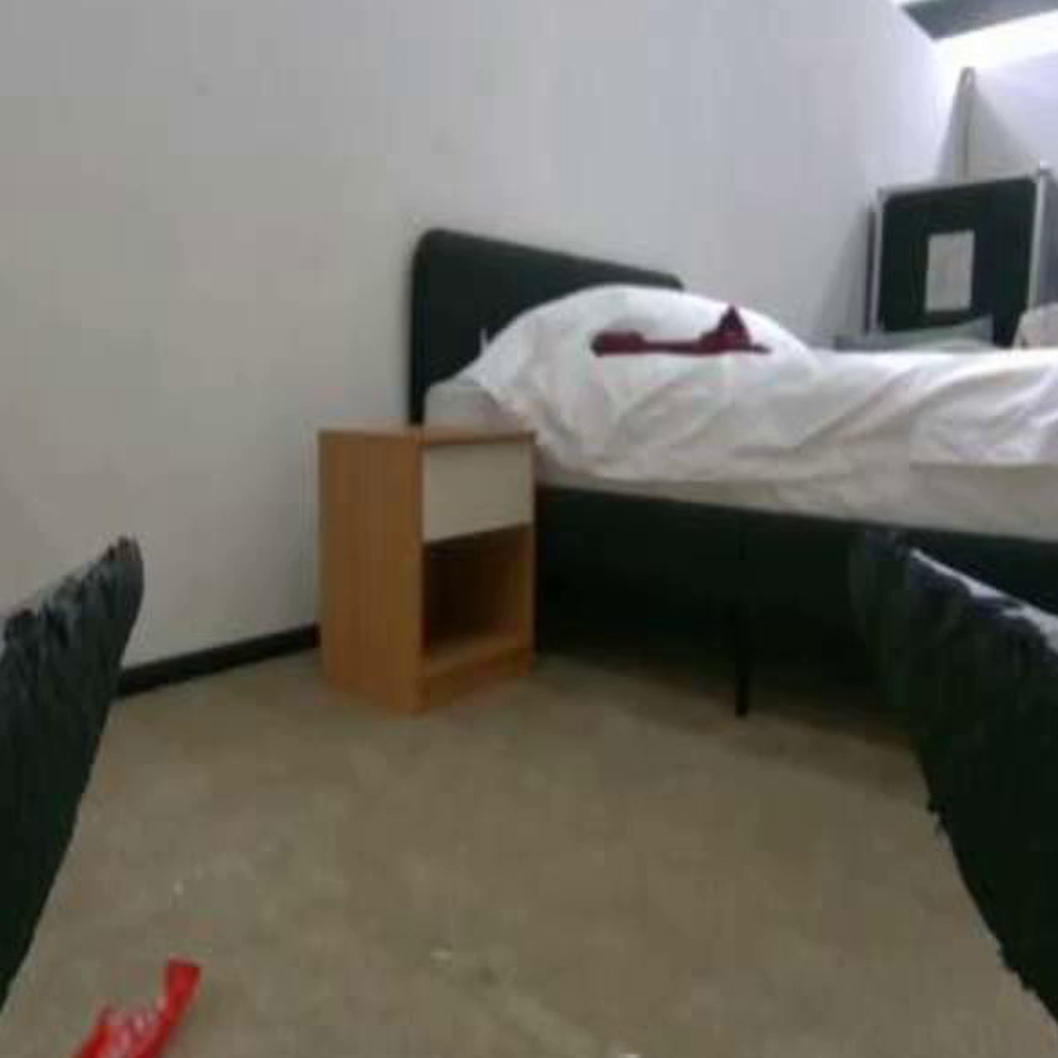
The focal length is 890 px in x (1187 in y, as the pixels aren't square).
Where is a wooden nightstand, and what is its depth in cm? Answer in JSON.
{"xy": [427, 509], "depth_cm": 175.1}
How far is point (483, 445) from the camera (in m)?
1.86
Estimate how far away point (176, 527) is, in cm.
193.9
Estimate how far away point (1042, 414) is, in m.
1.38
